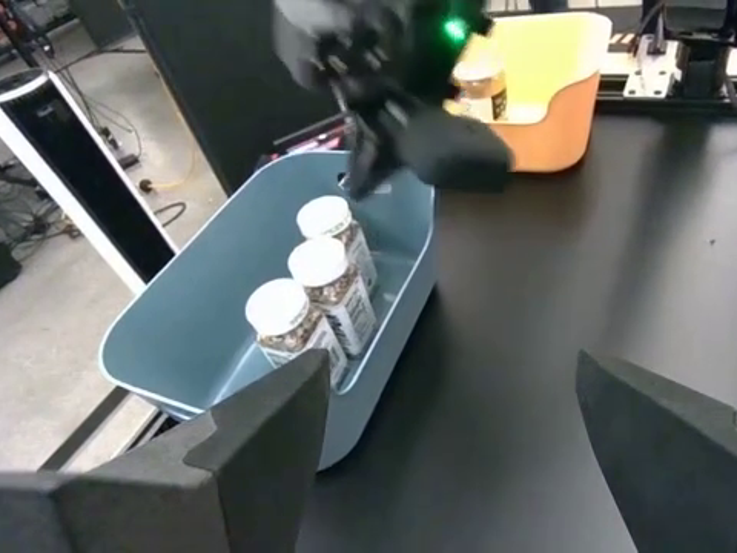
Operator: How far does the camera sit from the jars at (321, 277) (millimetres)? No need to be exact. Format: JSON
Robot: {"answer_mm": 385}
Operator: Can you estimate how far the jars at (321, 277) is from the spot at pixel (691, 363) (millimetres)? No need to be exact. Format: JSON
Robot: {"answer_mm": 294}
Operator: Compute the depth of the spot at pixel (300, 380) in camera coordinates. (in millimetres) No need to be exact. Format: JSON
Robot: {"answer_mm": 88}
